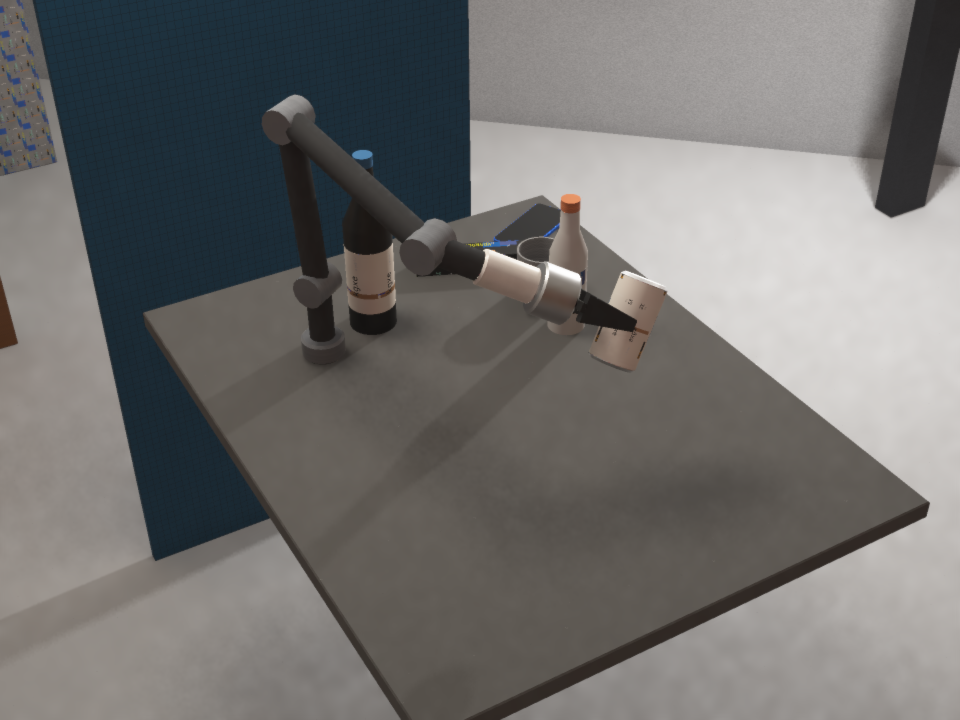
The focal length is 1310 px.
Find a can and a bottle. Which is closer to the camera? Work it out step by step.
Can: at (637, 306), depth ~ 169.5 cm
Bottle: at (368, 266), depth ~ 201.4 cm
Comparison: 169.5 < 201.4
Answer: can
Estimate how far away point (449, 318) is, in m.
2.127
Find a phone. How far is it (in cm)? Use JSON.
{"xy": [532, 224], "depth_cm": 235.1}
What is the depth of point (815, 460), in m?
1.838
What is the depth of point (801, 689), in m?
2.543
